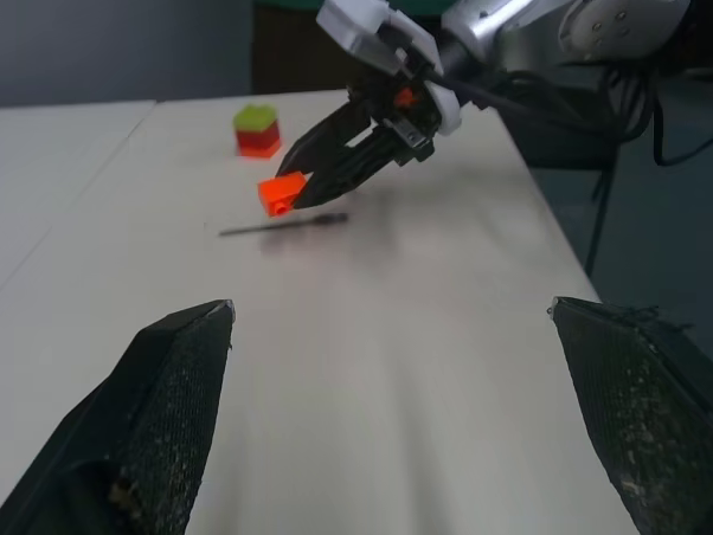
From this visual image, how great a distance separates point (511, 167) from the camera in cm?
40.8

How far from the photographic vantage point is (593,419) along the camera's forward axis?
0.085 m

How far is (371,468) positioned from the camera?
206 millimetres

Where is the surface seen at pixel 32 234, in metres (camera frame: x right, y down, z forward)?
(-0.264, -0.027, 0.388)

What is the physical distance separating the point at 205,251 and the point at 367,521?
0.735ft

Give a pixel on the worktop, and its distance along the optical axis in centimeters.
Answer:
(368, 378), 24.4 centimeters

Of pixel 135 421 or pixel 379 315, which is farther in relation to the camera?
pixel 379 315

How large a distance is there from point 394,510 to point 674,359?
154 millimetres

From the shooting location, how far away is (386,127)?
11.96 inches

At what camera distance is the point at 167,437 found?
0.069 metres

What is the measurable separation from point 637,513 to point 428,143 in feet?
0.872

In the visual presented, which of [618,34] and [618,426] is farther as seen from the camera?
[618,34]

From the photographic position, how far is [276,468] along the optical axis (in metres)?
0.208

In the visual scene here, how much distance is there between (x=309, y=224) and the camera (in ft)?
1.181

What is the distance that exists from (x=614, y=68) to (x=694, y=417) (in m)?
0.303

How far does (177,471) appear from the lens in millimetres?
72

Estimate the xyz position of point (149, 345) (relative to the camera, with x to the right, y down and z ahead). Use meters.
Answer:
(-0.032, 0.012, 0.073)
